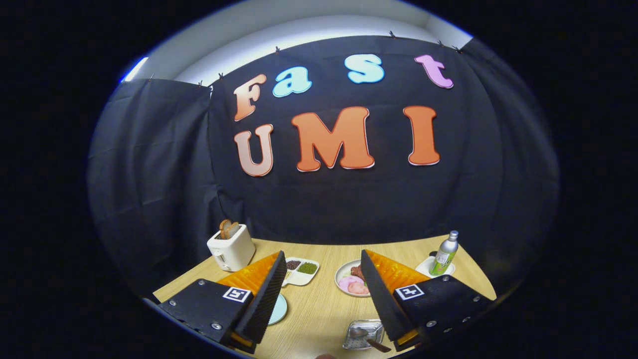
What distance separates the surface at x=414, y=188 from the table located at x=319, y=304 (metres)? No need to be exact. 0.65 metres
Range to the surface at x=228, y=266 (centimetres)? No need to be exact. 49 centimetres
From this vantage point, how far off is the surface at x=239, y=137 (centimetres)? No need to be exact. 87 centimetres
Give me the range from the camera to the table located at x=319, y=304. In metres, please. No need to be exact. 0.37 metres
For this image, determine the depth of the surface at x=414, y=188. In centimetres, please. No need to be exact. 66 centimetres
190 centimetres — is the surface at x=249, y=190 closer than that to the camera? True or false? true
